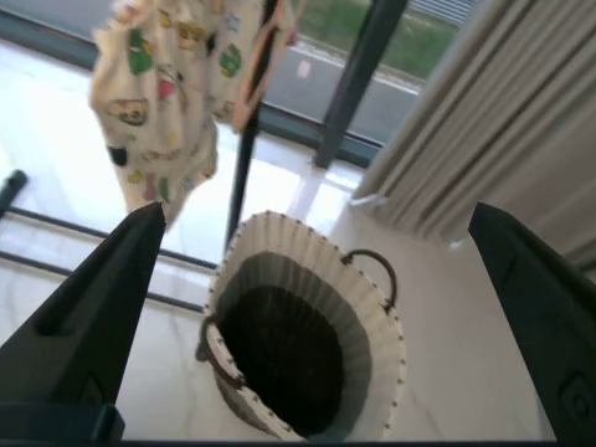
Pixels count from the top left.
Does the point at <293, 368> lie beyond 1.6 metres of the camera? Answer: No.
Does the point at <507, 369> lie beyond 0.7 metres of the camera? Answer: Yes.
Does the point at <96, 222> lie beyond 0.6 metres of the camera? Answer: Yes.
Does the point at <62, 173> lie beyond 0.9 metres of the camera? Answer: Yes.
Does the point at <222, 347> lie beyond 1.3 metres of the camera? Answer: No.
